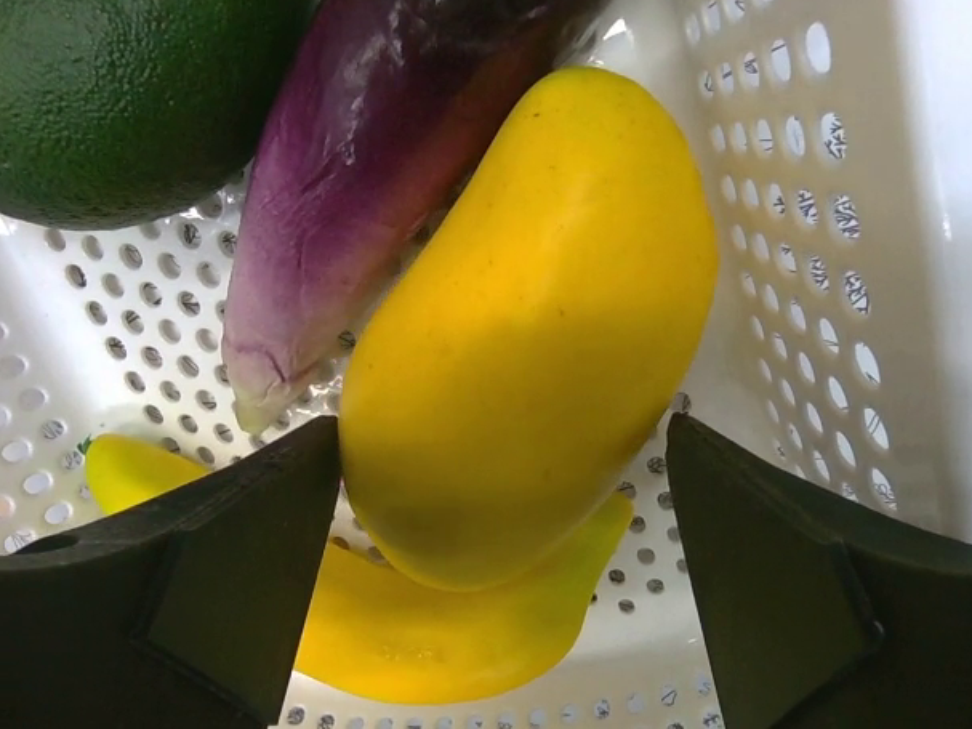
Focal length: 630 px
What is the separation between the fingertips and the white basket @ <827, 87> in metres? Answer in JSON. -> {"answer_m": 0.096}
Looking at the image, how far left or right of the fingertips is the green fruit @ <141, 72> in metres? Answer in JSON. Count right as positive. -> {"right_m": -0.064}
